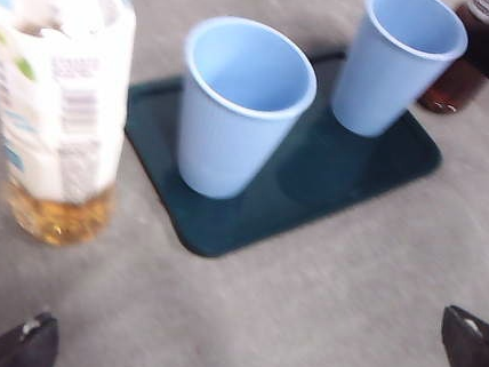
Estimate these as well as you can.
### If an object sitting exactly at the photo's centre swapped places with the blue cup at (376,93), which way would the blue cup at (376,93) move, left or right?
Left.

### The blue cup at (376,93) would end up on which side, left or right, if the picture were turned through 180°?
Left.

